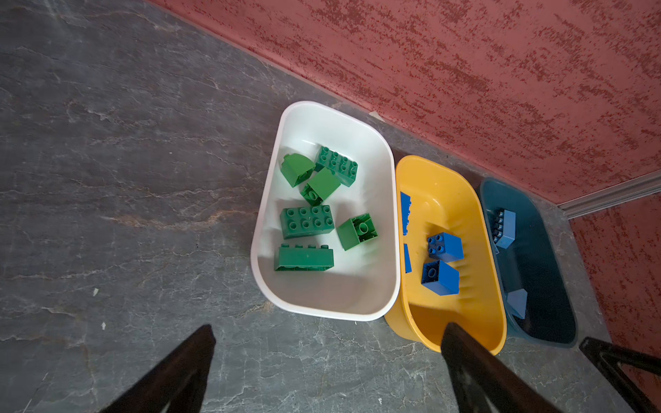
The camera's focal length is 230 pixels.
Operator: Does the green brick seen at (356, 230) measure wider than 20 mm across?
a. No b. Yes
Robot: b
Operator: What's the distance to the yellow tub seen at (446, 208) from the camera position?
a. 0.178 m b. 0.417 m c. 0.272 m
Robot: b
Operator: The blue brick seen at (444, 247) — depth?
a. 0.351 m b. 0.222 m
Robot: a
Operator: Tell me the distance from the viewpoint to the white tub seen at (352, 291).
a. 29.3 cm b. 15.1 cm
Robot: a
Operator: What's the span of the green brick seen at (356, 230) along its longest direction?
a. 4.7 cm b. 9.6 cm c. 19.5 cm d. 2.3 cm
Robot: a
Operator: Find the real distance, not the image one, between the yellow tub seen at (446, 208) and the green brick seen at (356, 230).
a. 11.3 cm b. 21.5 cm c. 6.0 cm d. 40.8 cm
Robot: b
